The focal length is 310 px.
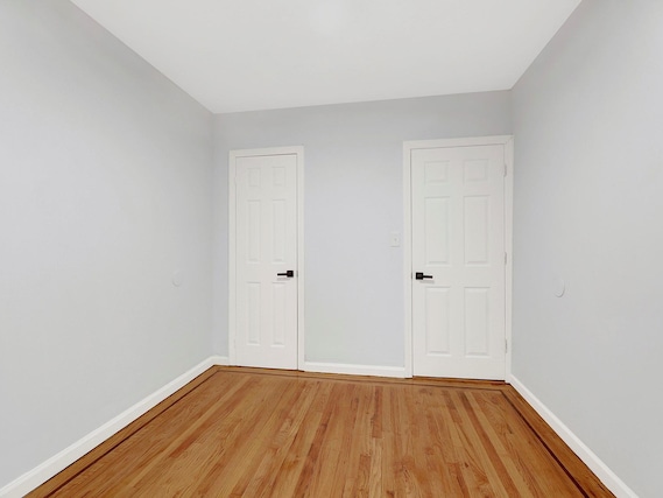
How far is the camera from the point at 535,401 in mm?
2308

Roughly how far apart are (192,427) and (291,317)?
48.3 inches

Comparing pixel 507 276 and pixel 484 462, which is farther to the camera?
pixel 507 276

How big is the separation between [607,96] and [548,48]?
821 mm

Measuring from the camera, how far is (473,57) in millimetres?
2284

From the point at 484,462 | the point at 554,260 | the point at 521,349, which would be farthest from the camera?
the point at 521,349

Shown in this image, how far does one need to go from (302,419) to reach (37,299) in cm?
173

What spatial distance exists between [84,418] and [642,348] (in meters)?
2.96

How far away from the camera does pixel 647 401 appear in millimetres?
1340

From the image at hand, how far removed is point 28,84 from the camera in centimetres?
159

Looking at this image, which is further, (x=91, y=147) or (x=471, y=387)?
(x=471, y=387)

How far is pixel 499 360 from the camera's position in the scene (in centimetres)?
278

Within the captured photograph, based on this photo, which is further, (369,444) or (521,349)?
(521,349)

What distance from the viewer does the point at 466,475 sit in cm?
167

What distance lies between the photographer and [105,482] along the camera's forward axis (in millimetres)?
1674

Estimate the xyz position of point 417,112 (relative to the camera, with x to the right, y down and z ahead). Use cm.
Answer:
(80, -126, 288)

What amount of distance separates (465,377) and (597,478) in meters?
1.23

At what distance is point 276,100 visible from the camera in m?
2.96

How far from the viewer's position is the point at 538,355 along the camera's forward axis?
7.52 ft

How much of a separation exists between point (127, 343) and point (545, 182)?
10.3 feet

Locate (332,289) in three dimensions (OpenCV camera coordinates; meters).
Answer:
(0.02, 0.40, 3.05)

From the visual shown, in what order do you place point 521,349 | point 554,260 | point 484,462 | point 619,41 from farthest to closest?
point 521,349, point 554,260, point 484,462, point 619,41

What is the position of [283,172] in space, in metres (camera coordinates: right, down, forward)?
(-0.47, -0.76, 3.11)
